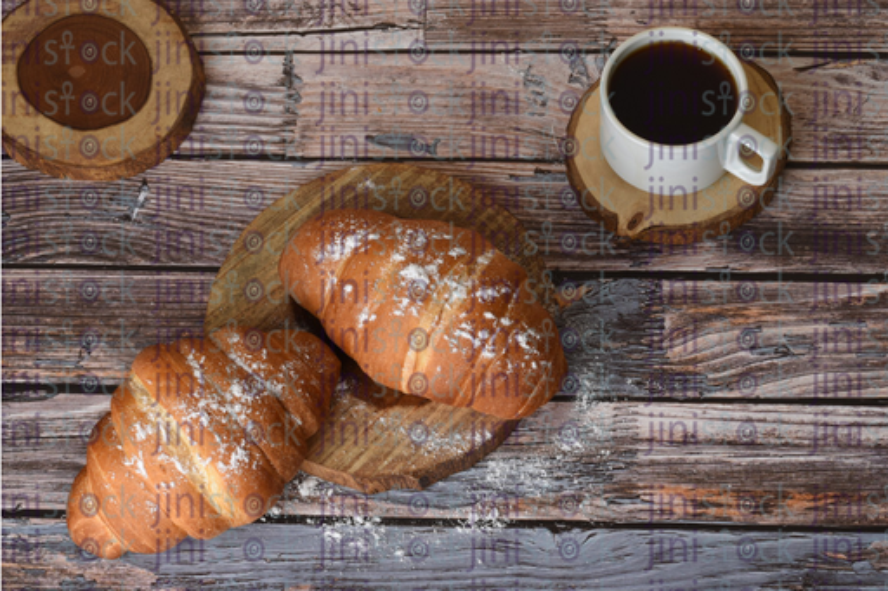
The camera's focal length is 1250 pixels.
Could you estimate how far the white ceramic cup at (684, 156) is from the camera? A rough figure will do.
~622 mm

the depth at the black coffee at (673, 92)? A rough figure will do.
~635 mm

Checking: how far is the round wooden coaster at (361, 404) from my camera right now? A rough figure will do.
~654 mm

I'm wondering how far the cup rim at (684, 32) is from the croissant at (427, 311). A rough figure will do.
~193 mm

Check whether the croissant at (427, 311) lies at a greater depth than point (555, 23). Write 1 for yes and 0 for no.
0

